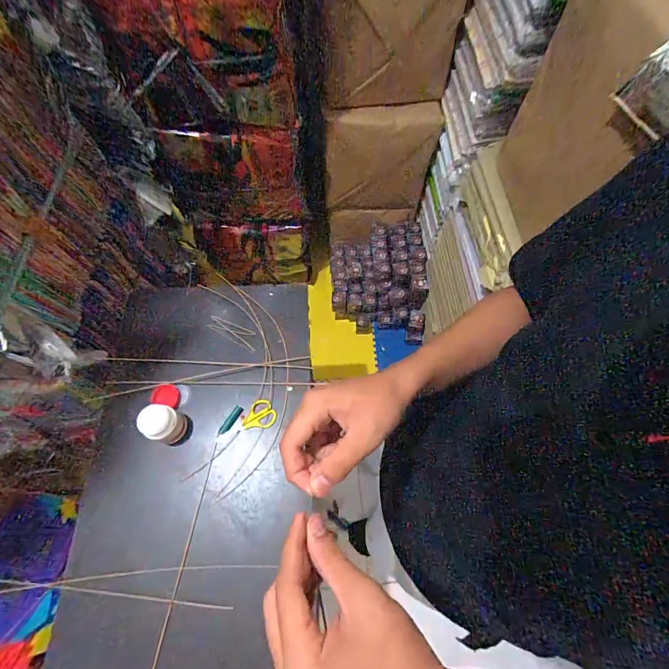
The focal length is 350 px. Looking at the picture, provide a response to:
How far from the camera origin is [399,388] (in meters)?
0.334

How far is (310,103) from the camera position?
0.976m

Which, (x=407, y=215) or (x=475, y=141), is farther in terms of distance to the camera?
(x=407, y=215)

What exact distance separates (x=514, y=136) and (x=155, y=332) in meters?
0.982

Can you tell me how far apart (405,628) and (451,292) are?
45.72 inches

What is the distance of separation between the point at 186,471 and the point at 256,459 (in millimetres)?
123

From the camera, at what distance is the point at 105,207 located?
909mm

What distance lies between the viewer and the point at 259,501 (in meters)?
0.611

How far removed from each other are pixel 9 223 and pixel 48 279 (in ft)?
0.396

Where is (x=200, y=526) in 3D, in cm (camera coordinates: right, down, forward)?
(-22.4, 32.1, 58.6)

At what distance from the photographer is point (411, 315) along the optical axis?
1.450 metres

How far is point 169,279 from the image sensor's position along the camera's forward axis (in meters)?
1.238

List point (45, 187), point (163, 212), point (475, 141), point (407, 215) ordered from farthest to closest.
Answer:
point (407, 215) → point (163, 212) → point (475, 141) → point (45, 187)

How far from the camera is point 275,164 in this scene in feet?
3.654

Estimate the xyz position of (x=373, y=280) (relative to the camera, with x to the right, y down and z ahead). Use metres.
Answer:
(0.162, -0.225, 1.447)

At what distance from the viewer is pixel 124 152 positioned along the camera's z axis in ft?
3.445

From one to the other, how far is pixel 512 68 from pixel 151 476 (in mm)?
1118

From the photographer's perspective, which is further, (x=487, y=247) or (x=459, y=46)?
(x=459, y=46)

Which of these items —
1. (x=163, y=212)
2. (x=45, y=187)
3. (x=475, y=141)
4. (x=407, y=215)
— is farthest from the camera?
(x=407, y=215)

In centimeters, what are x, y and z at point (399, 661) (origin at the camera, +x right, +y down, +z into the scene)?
(4.0, 20.2, 21.6)

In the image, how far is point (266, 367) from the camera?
0.709 m

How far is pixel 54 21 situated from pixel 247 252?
0.799m

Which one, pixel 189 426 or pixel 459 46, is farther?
pixel 459 46
